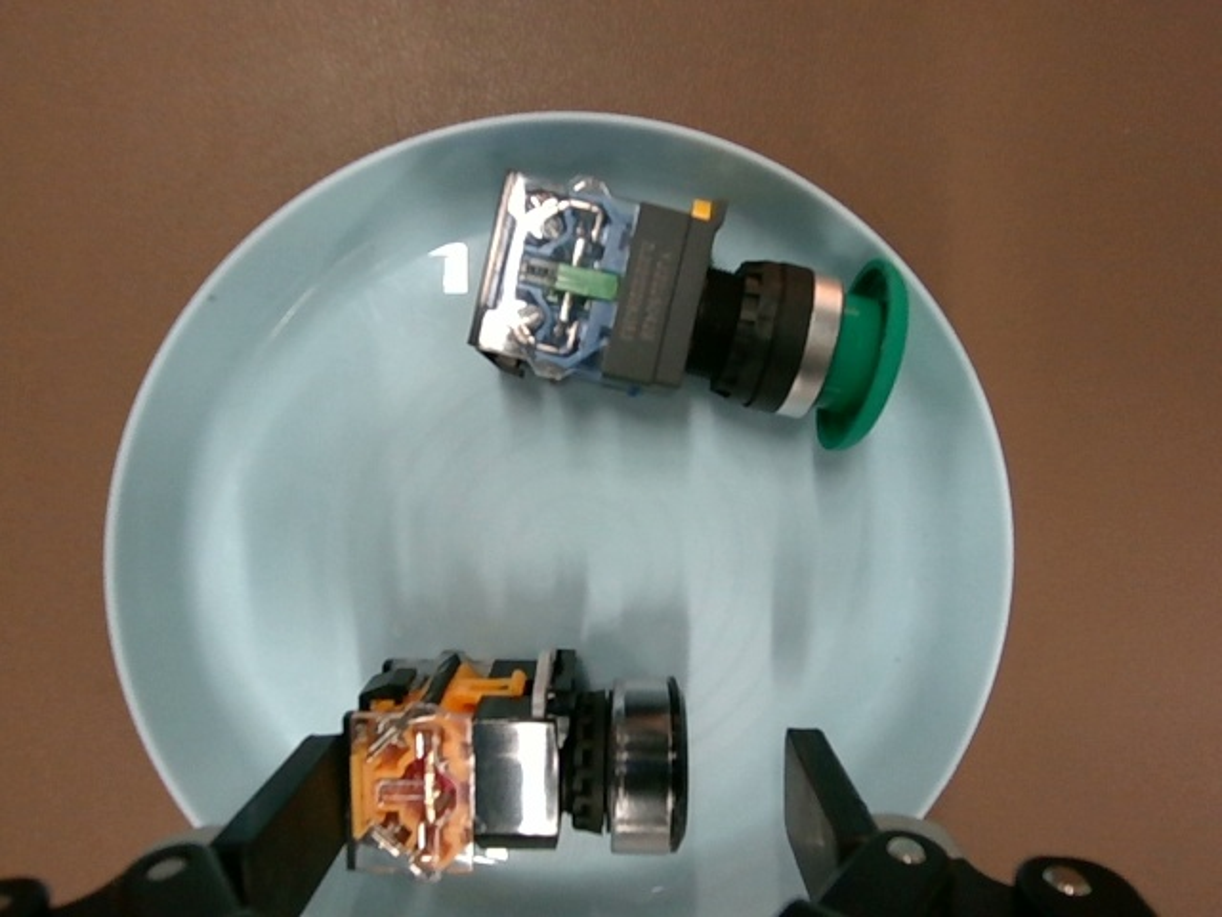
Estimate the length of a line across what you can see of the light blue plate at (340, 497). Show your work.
Physical span ≈ 18.1 cm
Edges: (109, 515), (1009, 515)
Span in pixels = 1009 - 109 = 900 px
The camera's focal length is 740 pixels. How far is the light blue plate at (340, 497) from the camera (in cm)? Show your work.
Distance = focal length · physical span / span in pixels = 740 · 18.1 / 900 = 14.9 cm
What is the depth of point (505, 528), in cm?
16.7
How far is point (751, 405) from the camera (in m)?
0.147
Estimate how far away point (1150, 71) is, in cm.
16.6
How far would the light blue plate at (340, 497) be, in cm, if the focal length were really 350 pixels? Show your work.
Distance = focal length · physical span / span in pixels = 350 · 18.1 / 900 = 7.0 cm
